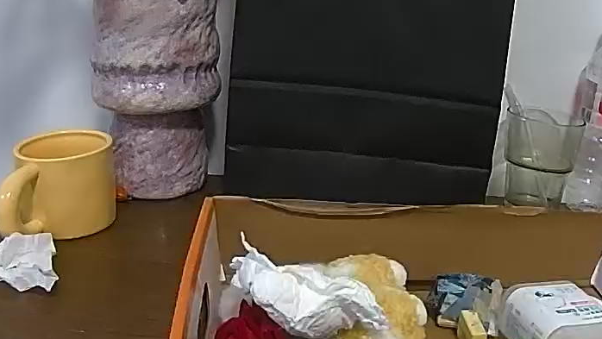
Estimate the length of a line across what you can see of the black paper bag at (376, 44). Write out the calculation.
True size ≈ 25.7 cm
Opposite edges: (233, 26), (507, 61)
Size in pixels = √((507 − 233)² + (61 − 26)²) = 276 px
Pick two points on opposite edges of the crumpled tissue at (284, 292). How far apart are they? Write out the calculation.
True size ≈ 9.0 cm
Opposite edges: (227, 273), (385, 326)
Size in pixels = √((385 − 227)² + (326 − 273)²) = 167 px
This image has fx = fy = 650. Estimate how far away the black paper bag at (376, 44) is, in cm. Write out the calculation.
Distance from the camera = focal length × true size ÷ size in pixels = 650 × 25.7 ÷ 276 = 60.5 cm
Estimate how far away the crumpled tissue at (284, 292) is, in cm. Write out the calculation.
Distance from the camera = focal length × true size ÷ size in pixels = 650 × 9.0 ÷ 167 = 35.0 cm
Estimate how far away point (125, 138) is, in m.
0.612
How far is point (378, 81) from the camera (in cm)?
58.8
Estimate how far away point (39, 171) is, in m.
0.503
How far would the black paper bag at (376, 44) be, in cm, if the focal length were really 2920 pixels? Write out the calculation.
Distance from the camera = focal length × true size ÷ size in pixels = 2920 × 25.7 ÷ 276 = 271.9 cm
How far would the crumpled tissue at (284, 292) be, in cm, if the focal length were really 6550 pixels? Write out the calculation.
Distance from the camera = focal length × true size ÷ size in pixels = 6550 × 9.0 ÷ 167 = 353.0 cm
